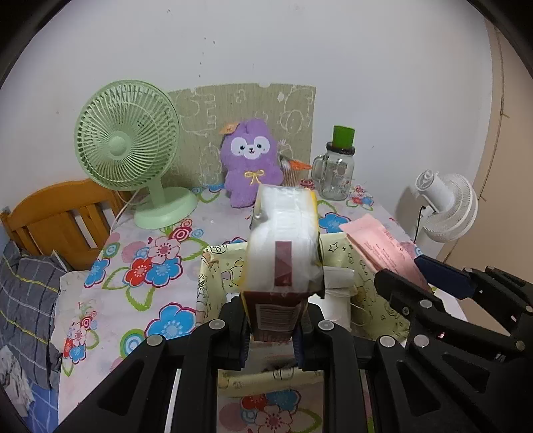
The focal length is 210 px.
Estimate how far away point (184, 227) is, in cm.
41.4
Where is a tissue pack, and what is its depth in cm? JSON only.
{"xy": [283, 246], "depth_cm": 6.3}
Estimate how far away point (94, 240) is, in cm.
55.7
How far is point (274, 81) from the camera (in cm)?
41.6
